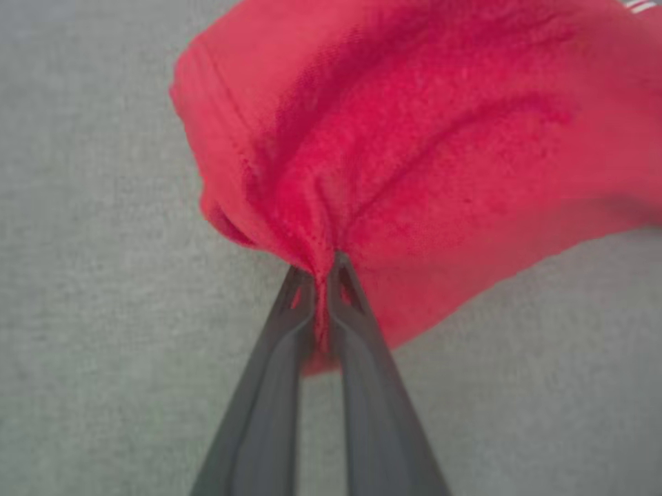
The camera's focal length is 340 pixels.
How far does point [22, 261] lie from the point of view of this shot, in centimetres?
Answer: 14.1 centimetres
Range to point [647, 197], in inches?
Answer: 6.1 inches
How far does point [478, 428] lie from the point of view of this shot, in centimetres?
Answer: 14.0 centimetres
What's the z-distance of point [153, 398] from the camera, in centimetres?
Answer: 13.2 centimetres
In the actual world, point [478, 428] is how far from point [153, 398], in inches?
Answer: 5.2 inches
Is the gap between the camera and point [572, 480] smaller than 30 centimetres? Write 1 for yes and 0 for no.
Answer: 1
